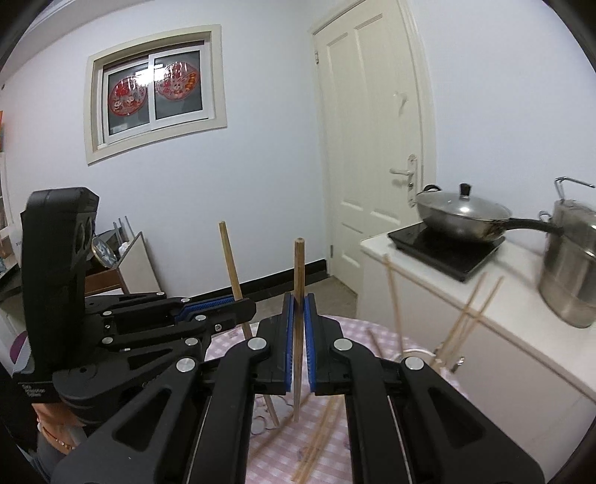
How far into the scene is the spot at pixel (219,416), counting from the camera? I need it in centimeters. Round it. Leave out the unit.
5
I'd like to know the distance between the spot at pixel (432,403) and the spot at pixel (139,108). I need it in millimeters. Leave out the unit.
1841
